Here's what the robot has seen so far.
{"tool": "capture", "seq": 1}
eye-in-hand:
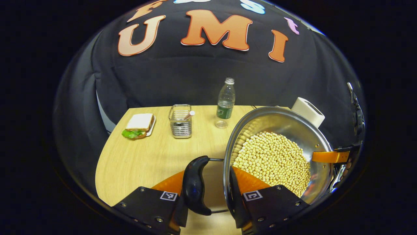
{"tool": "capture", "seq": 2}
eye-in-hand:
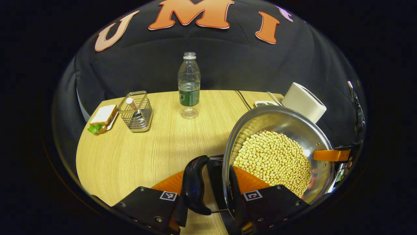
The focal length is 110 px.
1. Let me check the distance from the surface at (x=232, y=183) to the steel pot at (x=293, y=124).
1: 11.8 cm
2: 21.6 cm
2
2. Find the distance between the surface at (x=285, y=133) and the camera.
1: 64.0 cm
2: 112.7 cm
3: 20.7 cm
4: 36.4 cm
3
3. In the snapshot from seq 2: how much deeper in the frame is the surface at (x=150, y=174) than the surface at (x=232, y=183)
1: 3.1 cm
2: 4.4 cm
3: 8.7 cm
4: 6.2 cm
3
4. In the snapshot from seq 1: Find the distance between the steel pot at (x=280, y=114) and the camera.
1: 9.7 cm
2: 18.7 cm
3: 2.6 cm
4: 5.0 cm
2
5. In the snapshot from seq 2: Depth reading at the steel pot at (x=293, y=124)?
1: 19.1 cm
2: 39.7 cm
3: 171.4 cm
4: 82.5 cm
1
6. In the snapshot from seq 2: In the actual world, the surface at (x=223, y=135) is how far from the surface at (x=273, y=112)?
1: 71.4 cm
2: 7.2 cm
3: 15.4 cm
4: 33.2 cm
3
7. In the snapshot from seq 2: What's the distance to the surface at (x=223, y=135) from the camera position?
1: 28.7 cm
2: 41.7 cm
1
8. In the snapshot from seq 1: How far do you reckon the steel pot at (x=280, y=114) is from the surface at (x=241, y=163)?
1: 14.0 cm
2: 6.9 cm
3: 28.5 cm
1
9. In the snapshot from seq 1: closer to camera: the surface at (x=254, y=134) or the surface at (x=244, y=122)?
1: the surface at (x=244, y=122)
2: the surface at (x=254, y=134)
1
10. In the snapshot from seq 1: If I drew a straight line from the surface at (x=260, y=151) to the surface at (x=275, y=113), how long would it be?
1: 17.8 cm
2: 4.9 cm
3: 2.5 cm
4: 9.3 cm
4
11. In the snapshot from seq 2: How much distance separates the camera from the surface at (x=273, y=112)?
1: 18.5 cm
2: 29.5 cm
1
